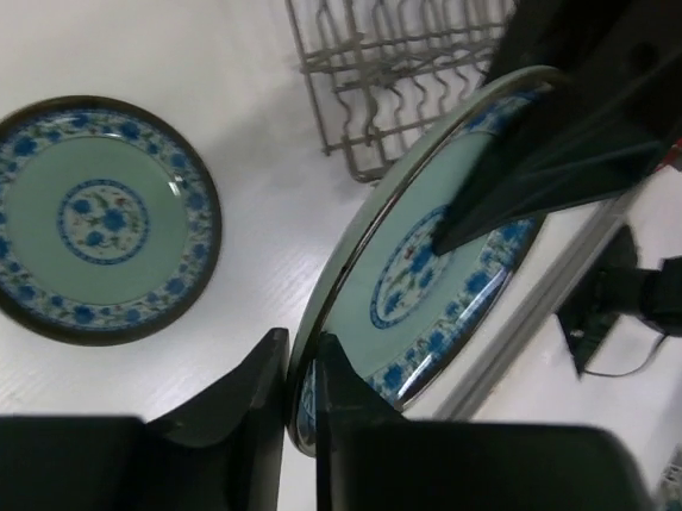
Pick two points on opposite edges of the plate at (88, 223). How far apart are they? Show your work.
Actual size ≈ 14.8 cm
Edges: (88, 97), (88, 343)
Size in pixels = 343 - 97 = 246 px
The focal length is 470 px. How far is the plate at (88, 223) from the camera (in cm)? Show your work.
Distance = focal length × actual size / size in pixels = 470 × 14.8 / 246 = 28.3 cm
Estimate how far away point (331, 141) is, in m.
0.382
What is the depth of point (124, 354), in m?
0.313
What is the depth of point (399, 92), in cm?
40.8
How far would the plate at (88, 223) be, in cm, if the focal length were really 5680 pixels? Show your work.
Distance = focal length × actual size / size in pixels = 5680 × 14.8 / 246 = 341.7 cm
